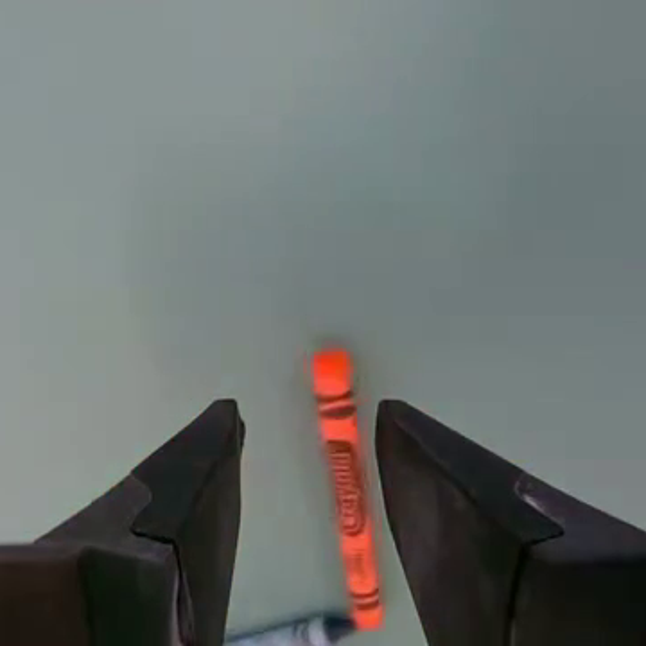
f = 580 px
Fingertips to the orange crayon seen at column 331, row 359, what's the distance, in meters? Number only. 0.032
